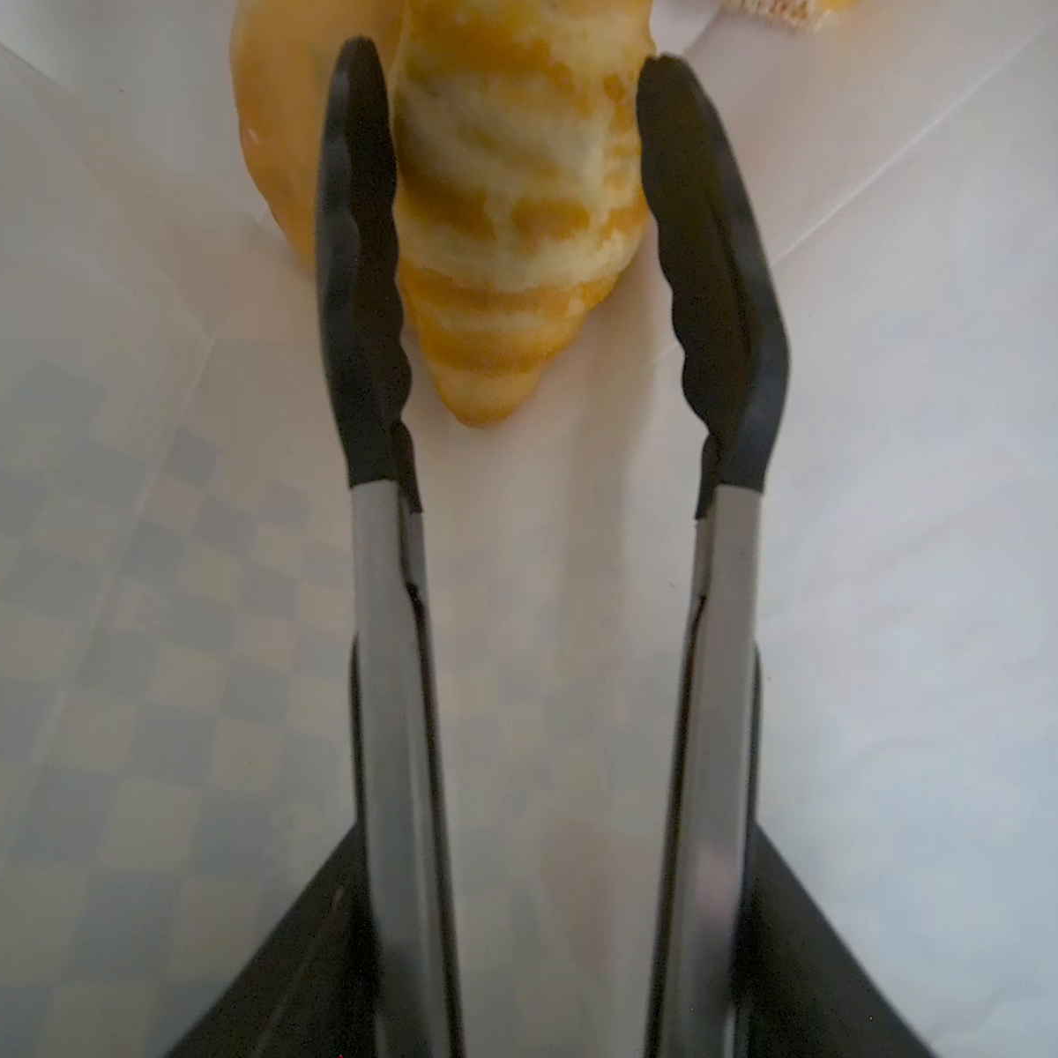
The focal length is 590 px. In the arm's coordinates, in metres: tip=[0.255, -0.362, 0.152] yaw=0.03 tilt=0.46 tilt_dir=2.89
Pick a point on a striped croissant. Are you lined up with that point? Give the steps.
Striped croissant: at (519, 207)
Where the gripper would land: (547, 854)
Gap right in the image ≈ -0.038 m
Gap up in the image ≈ 0.095 m
Image right, in the arm's axes = (cos(yaw), sin(yaw)) = (cos(0.03), sin(0.03)) = (1.000, 0.030)
Image up, in the arm's axes = (-sin(yaw), cos(yaw)) = (-0.030, 1.000)
Move = gap right × image right + gap up × image up = -0.038 × (1.000, 0.030) + 0.095 × (-0.030, 1.000) = (-0.041, 0.094) m
New position = tip + move = (0.255, -0.362) + (-0.041, 0.094) = (0.214, -0.268) m
Length of the move = √((-0.041)² + 0.094²) = 0.103 m
Lined up (within 0.02 m)? 0.103 ≥ 0.02, so no
